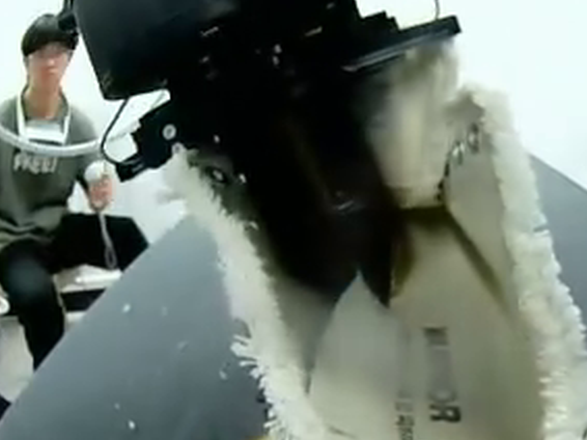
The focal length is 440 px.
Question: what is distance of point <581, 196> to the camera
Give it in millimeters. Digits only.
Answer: 334

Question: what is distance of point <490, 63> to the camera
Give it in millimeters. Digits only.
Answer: 1330

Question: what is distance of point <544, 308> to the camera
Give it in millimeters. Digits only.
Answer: 83

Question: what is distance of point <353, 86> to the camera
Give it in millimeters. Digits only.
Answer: 156

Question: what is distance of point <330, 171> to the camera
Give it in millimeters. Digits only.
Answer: 158

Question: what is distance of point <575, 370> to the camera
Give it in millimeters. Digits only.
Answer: 72

